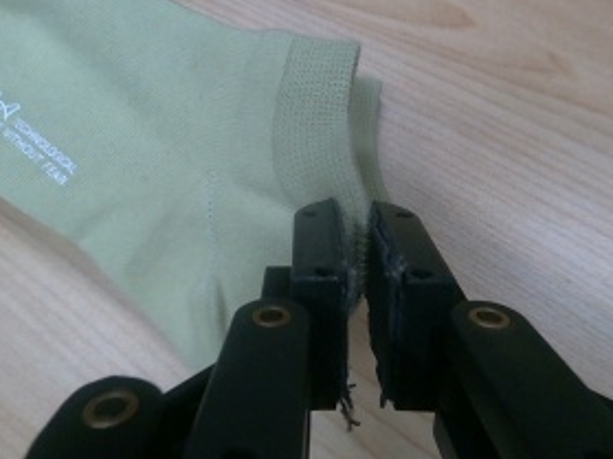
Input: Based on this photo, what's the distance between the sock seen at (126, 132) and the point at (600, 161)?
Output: It's about 16.1 cm.
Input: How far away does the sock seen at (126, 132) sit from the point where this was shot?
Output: 16.7 cm.
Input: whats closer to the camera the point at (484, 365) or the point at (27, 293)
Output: It looks like the point at (484, 365) is nearer.
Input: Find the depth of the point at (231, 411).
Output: About 5.5 cm.
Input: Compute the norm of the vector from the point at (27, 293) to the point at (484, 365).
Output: Best guess: 15.5 cm.
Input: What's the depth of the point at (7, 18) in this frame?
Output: It's 17.5 cm away.
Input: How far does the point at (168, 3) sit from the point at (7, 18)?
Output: roughly 6.1 cm
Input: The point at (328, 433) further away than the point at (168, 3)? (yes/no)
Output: No
